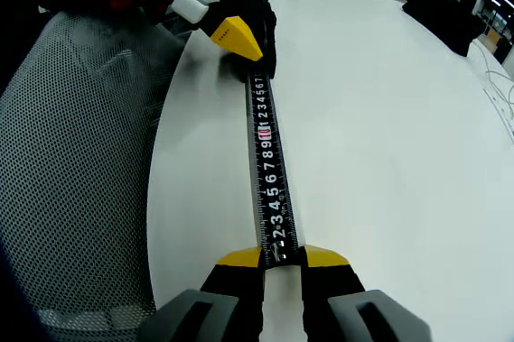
Operator: How wide do my fingers need to spread to hold the tape measure @ (x=273, y=207)?
Robot: It's about 0.024 meters across.
